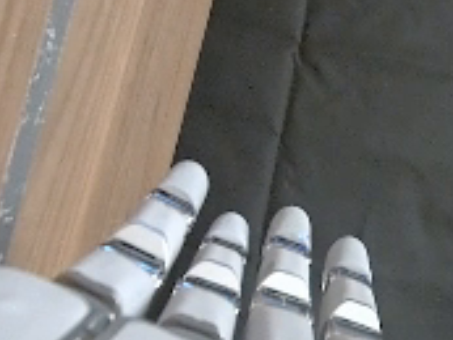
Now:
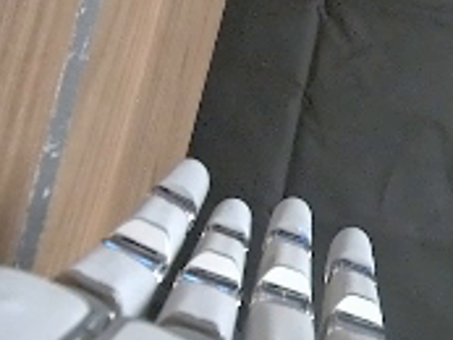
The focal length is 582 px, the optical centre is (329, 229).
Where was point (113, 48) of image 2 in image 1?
[73, 108]
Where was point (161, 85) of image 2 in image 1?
[129, 138]
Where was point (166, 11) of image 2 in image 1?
[132, 67]
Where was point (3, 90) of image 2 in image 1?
out of view
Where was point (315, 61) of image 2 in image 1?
[291, 106]
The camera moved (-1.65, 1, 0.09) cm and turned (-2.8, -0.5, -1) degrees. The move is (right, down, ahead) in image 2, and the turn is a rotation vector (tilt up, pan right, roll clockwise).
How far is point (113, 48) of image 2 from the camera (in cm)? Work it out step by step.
Match in image 1: (73, 108)
Lens distortion: small, but non-square pixels can throw off triangulation
Depth ~ 26.8 cm
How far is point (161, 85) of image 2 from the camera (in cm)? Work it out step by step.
Match in image 1: (129, 138)
Lens distortion: small, but non-square pixels can throw off triangulation
Depth ~ 35.6 cm
